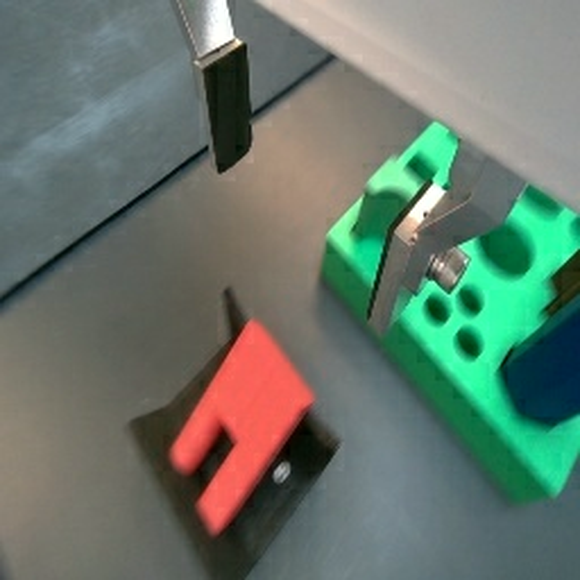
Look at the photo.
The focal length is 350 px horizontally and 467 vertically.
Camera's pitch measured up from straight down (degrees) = 30
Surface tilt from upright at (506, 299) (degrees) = 89
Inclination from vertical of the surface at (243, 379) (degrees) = 54
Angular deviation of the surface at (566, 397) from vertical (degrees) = 1
